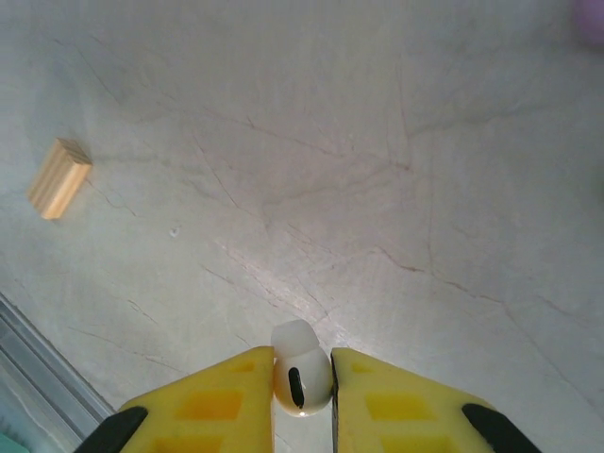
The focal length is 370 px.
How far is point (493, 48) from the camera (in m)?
0.176
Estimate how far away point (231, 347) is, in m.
0.249
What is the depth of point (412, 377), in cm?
7.4
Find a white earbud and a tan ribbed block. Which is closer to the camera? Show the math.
White earbud: pixel (300, 351), depth ≈ 8.8 cm
Tan ribbed block: pixel (58, 177), depth ≈ 27.8 cm
Compare the depths: 8.8 < 27.8
Closer to the camera: white earbud
